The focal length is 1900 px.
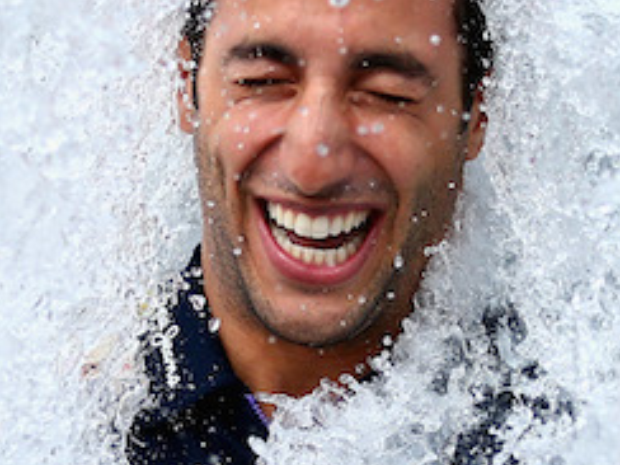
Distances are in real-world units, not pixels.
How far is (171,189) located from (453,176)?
1.36 feet

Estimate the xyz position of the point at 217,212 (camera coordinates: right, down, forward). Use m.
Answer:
(-0.11, -0.02, 2.25)

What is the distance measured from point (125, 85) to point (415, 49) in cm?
42

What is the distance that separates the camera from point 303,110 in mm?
2168

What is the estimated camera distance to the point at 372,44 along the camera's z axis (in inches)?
85.5

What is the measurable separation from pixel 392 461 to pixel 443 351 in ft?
0.55

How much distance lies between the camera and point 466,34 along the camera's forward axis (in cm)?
230

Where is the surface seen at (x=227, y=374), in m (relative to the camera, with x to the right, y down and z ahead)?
(-0.10, 0.17, 2.26)

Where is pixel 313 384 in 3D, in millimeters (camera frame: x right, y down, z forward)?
(5, 186, 2318)

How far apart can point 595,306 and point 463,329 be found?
0.17m

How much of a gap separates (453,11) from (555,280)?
343mm

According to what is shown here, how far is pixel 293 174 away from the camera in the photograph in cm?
215

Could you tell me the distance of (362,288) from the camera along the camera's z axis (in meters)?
2.20

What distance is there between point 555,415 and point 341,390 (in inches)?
11.0

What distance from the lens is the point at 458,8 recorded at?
7.49 feet

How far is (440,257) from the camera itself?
90.5 inches

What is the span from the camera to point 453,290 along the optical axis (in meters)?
2.30

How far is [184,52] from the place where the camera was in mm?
2363
